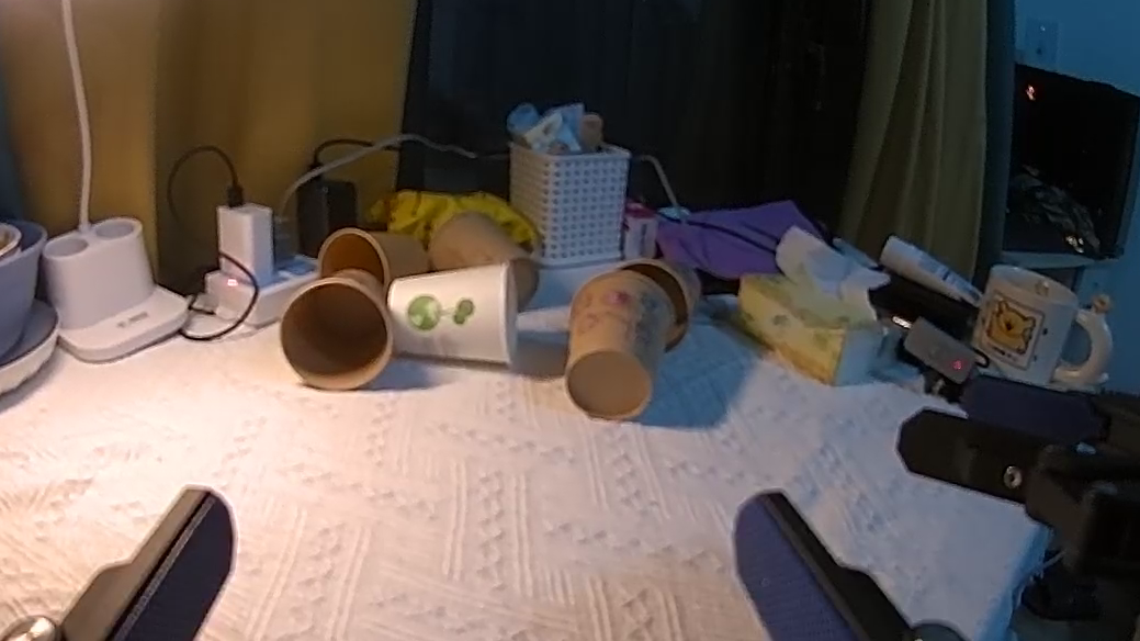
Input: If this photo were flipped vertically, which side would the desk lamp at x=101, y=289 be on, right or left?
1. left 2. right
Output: 1
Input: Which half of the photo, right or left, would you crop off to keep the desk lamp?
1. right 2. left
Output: 1
